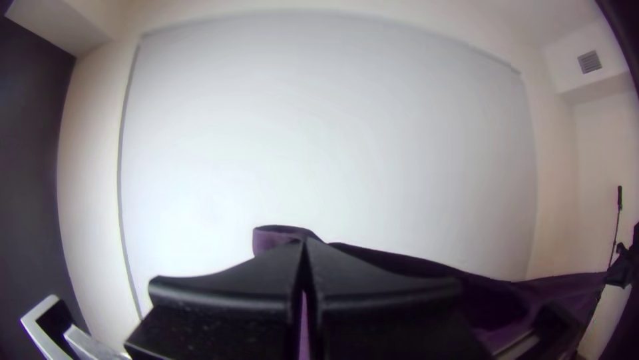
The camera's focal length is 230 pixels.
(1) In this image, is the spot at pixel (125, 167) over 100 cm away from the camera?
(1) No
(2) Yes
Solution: 1
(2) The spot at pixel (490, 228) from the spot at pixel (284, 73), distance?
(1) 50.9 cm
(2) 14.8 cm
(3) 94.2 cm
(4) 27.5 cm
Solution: 3
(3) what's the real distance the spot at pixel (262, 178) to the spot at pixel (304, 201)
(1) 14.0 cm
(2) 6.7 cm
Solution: 1
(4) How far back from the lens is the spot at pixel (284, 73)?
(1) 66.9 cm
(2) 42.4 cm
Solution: 1
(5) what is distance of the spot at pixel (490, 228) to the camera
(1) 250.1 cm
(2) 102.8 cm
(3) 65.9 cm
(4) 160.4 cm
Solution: 3
